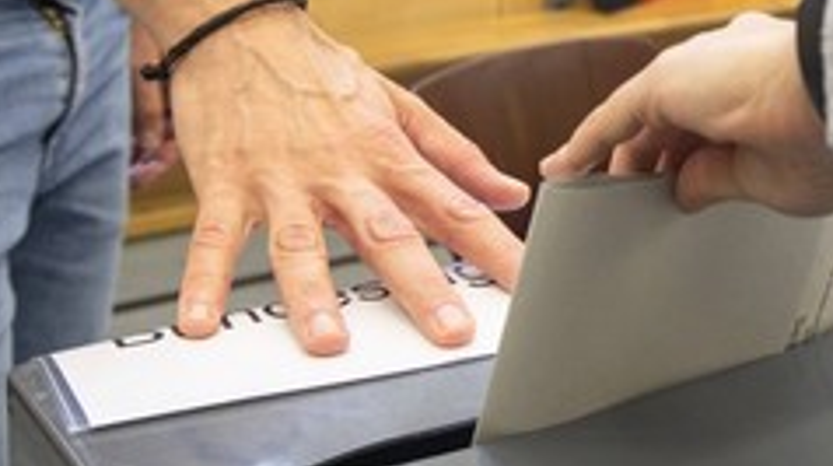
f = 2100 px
> camera to the white paper on table at pixel 264,355 distance pls
Round it. Write numbers in words.
ninety-one centimetres
> Estimate the distance from the camera to the point at 64,285. Round it. Write numbers in words.
one hundred thirty-two centimetres
> Under 40 centimetres from the camera, the point at 218,61? (Y/N)
N
> Is the point at 337,443 at less than 200 centimetres from the camera? (Y/N)
Y
> Give me the range from the camera to the point at 754,338. Round it. Write numbers in words.
ninety-one centimetres
> Calculate the distance from the point at 64,285 to the white paper on table at pixel 264,355. Round it. Write numbers in words.
forty-six centimetres
